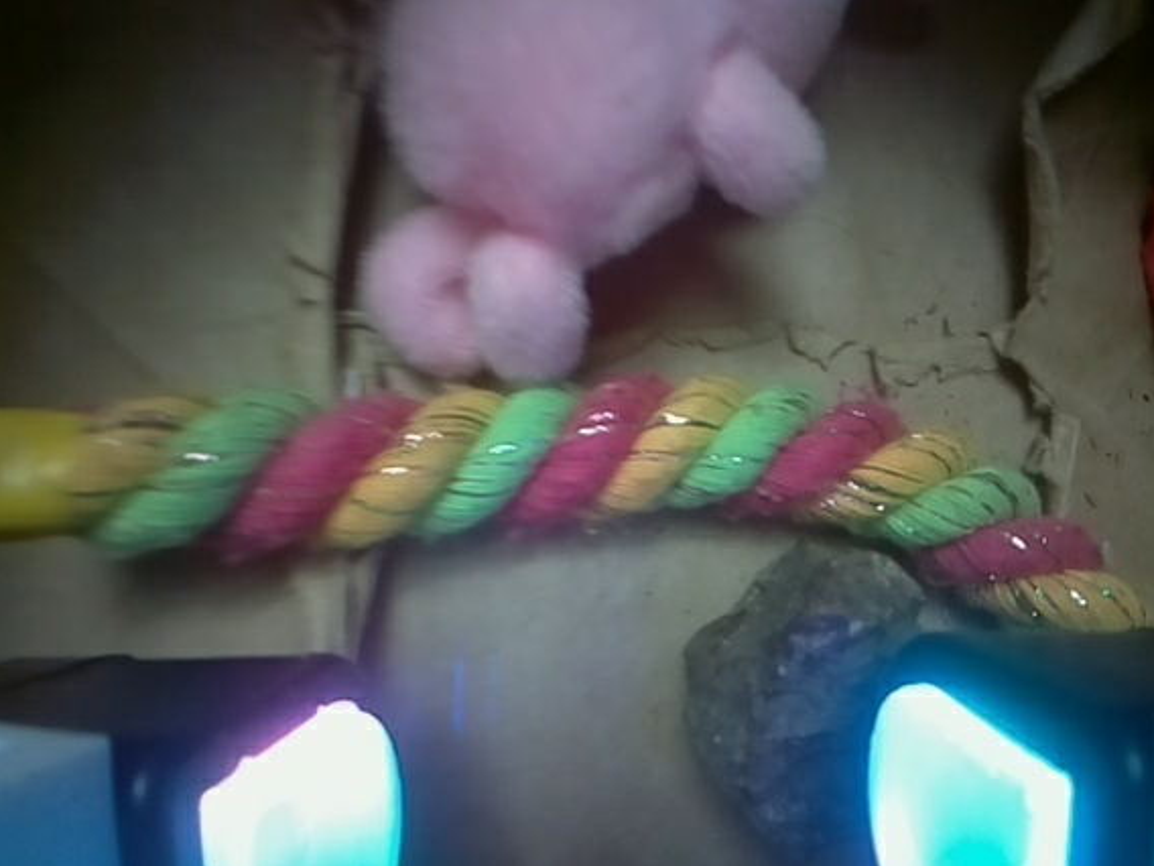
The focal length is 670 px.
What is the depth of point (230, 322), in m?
0.086
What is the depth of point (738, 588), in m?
0.094
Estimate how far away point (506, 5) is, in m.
0.063
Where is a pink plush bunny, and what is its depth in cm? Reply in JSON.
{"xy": [567, 98], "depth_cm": 6.4}
